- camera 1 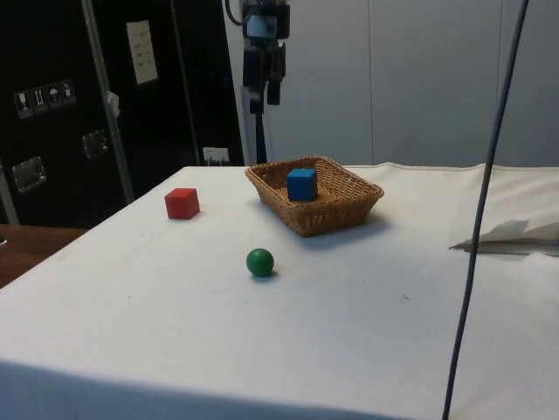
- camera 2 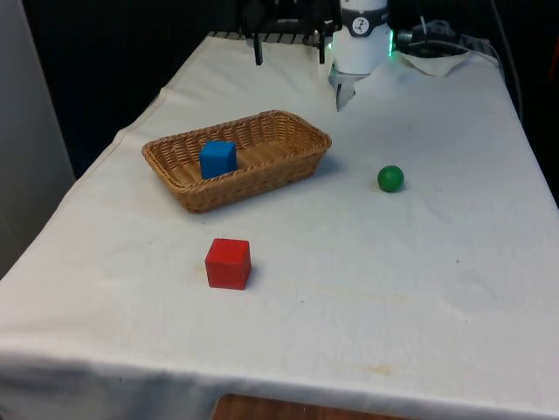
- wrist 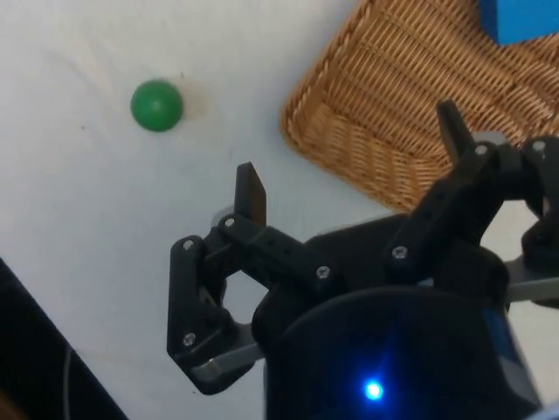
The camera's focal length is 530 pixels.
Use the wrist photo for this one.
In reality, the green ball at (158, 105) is 4.3cm wide.
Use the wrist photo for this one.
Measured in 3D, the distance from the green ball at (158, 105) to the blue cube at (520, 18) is 27.7cm.
